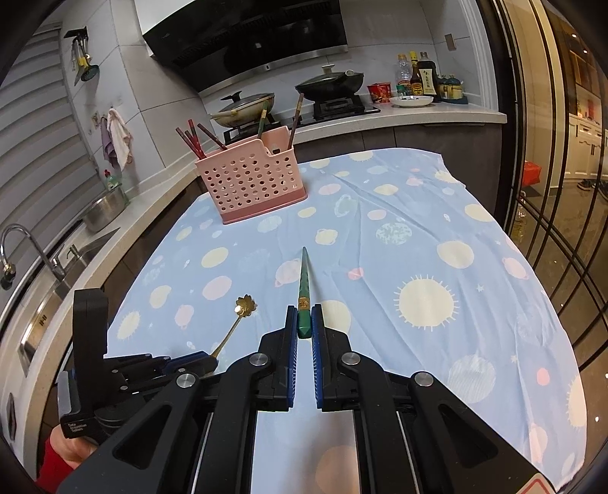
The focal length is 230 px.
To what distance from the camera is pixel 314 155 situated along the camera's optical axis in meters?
0.806

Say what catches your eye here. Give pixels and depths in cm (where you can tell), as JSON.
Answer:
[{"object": "green chopstick", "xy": [304, 281]}, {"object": "pink perforated utensil holder", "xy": [251, 182], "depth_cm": 41.8}, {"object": "steel pot", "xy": [105, 206]}, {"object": "sink", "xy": [45, 313]}]

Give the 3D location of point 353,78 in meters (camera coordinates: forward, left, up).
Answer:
(0.757, -0.199, 0.730)

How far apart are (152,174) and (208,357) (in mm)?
1005

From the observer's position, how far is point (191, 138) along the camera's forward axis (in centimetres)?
40.4

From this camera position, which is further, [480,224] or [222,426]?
[480,224]

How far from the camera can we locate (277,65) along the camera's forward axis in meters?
0.953

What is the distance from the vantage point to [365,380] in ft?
0.209

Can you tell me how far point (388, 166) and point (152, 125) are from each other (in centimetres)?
97.2

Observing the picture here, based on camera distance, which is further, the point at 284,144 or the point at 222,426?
the point at 284,144

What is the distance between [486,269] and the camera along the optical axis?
21.9 centimetres

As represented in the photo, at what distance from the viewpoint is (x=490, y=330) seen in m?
0.168

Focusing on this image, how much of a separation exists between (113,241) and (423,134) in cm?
107.4

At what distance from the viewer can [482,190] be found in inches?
31.79

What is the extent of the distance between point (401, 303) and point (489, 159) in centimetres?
94.3

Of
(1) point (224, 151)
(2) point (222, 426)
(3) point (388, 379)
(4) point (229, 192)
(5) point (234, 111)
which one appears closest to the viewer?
(2) point (222, 426)

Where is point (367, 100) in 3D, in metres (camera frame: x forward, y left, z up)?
(1.044, -0.335, 0.837)

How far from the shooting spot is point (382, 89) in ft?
3.027
